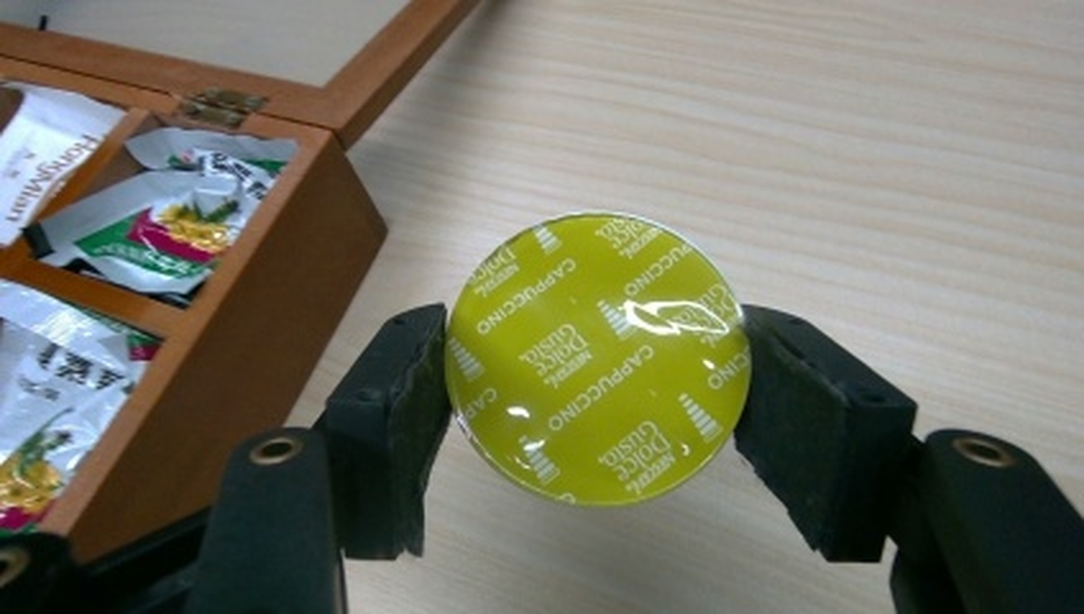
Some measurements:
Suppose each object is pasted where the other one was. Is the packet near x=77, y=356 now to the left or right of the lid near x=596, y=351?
Right
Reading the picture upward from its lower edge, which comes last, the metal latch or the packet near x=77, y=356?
The metal latch
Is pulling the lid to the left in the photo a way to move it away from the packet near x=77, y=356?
No
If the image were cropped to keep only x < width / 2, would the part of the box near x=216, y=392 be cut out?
No
